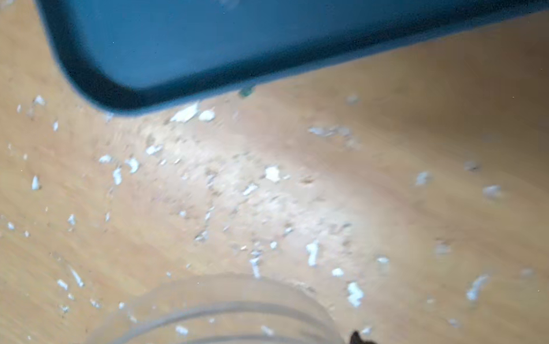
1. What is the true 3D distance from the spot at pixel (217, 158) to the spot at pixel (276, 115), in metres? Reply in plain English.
Measured in 3D, the distance from the spot at pixel (217, 158) to the spot at pixel (276, 115) is 0.033 metres.
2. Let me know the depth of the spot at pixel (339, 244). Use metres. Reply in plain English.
Along the camera's viewing axis, the spot at pixel (339, 244) is 0.174 metres out.
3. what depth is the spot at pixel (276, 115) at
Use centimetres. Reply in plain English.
The spot at pixel (276, 115) has a depth from the camera of 16.1 centimetres.
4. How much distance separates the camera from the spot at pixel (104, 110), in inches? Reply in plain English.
The distance between the lens and the spot at pixel (104, 110) is 6.3 inches.
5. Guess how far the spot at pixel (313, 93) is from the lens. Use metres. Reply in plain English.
From the lens, the spot at pixel (313, 93) is about 0.155 metres away.
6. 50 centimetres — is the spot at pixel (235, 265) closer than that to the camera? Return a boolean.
true
